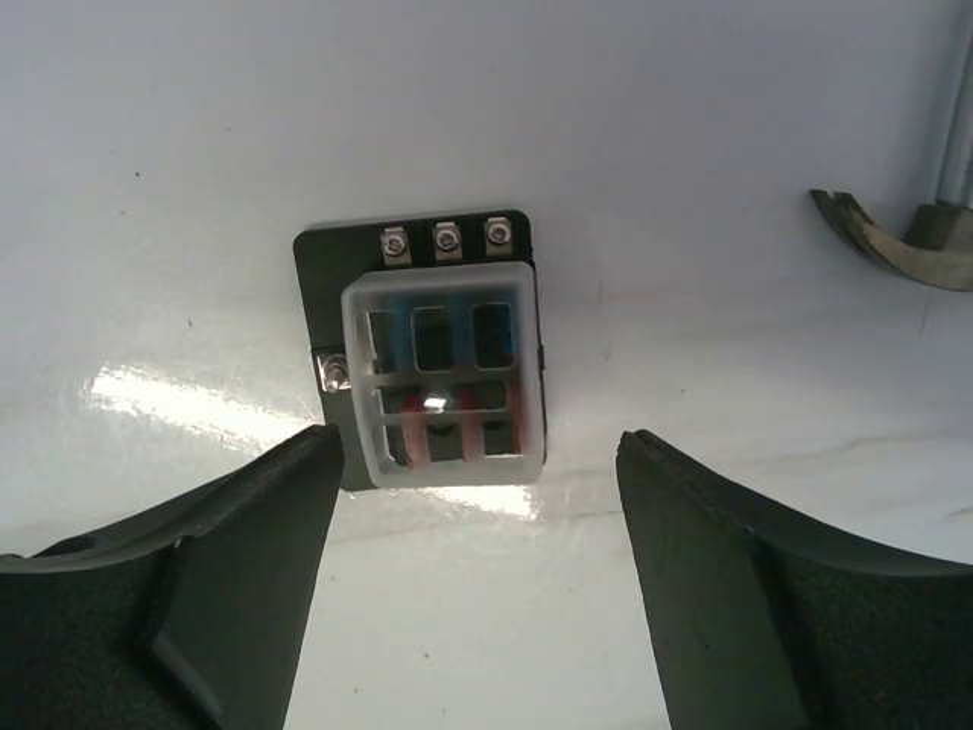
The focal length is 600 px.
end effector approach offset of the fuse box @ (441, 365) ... 26 millimeters
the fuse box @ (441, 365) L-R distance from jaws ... 8 millimeters to the left
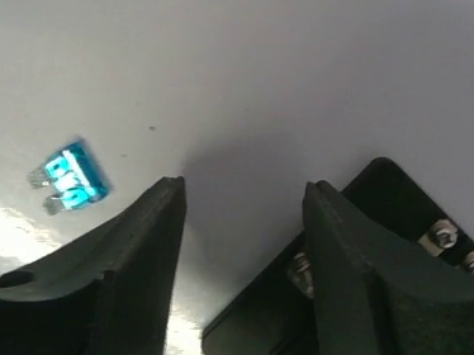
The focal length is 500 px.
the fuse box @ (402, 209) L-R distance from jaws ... 52 millimeters to the right
